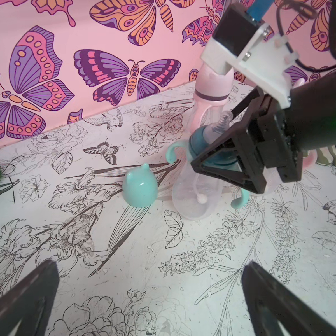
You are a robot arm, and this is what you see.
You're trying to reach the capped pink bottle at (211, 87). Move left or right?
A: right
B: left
A
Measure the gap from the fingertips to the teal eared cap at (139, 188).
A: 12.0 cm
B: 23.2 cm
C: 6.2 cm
B
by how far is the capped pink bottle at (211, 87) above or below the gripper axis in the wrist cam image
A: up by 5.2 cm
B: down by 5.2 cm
A
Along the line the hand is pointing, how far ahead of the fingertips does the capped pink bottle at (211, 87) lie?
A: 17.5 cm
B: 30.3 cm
B
